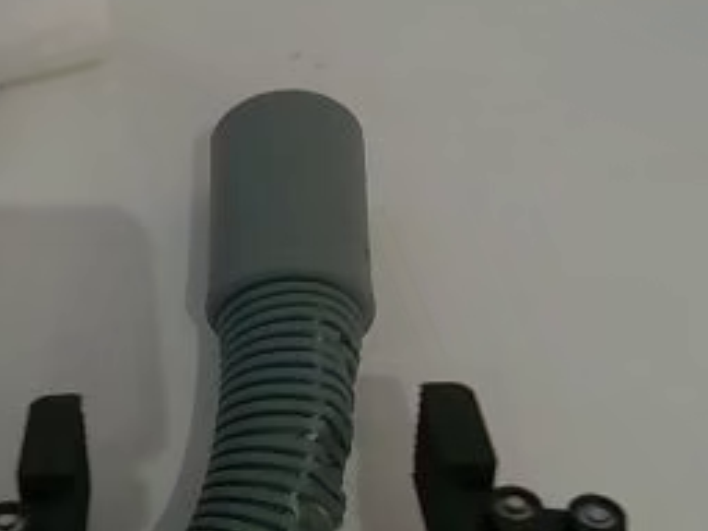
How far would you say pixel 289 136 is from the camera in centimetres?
16.0

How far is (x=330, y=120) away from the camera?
6.48 inches

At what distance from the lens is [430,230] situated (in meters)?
0.183

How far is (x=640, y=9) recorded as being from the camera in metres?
0.215

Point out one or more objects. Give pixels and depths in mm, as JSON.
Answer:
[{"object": "elbow-bent pipe", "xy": [291, 289], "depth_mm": 149}]

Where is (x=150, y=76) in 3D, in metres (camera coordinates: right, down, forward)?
(-0.036, -0.034, 0.192)

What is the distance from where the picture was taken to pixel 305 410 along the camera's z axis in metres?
0.154

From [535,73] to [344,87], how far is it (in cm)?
3.5

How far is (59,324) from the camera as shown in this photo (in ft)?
0.538

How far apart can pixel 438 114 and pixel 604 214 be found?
0.108ft

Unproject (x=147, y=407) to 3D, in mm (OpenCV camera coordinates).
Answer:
(-31, 21, 159)

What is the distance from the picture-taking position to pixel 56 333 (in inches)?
6.43

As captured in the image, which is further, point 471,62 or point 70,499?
point 471,62

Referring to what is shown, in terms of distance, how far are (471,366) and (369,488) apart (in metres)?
0.026

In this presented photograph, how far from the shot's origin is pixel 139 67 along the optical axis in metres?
0.192

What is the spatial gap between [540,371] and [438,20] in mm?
72
